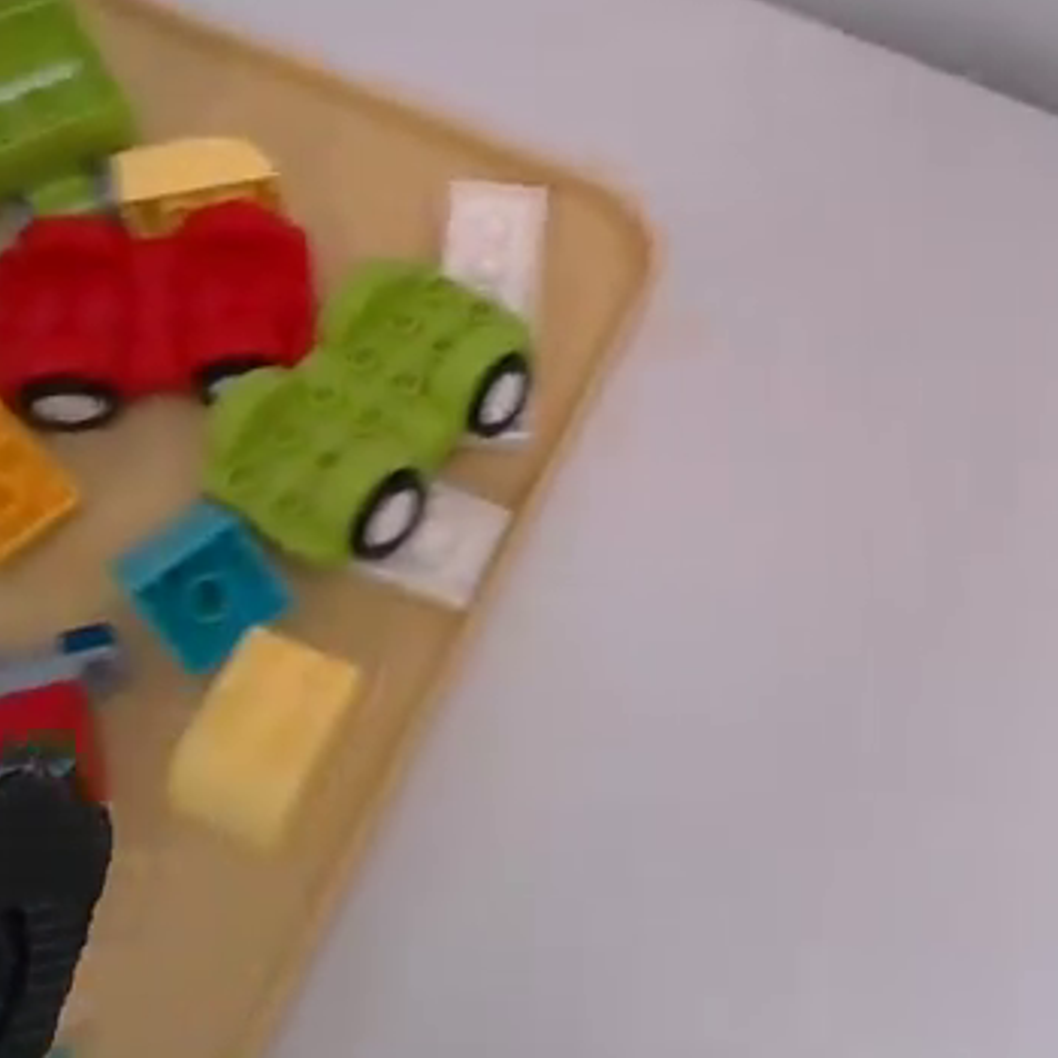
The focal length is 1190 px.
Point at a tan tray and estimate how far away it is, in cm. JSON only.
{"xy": [204, 926], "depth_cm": 28.9}
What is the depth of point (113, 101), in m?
0.363
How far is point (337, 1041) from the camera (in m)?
0.285
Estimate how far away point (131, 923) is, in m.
0.288
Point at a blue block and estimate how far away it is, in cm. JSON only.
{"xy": [197, 578], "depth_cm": 31.1}
